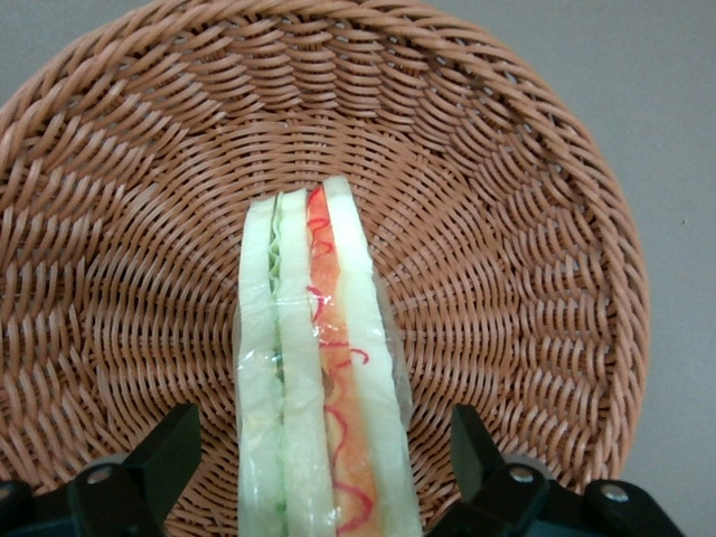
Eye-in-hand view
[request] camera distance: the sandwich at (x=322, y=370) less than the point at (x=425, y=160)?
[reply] Yes.
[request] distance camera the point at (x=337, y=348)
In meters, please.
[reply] 0.134 m.
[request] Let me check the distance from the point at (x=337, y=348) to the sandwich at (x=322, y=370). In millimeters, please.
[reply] 8 mm.
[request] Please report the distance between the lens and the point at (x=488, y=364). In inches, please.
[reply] 8.7 in.
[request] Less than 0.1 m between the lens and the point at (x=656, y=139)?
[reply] No.
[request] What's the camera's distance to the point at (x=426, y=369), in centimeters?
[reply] 21.9 cm.
